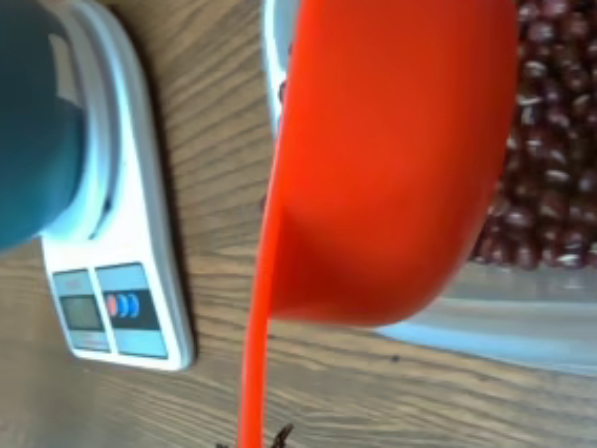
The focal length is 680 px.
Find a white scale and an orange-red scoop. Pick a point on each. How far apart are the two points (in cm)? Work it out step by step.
White scale: pixel (110, 259), depth ≈ 39.3 cm
Orange-red scoop: pixel (400, 89), depth ≈ 9.3 cm
Gap across the image ≈ 11.0 cm
Depth gap = 39.3 - 9.3 = 30.0 cm
Total distance = √(gap across the image² + depth gap²) = √(11.0² + 30.0²) = 32.0 cm
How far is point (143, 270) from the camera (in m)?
0.36
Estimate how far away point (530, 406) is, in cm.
21.5
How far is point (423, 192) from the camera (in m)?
0.10
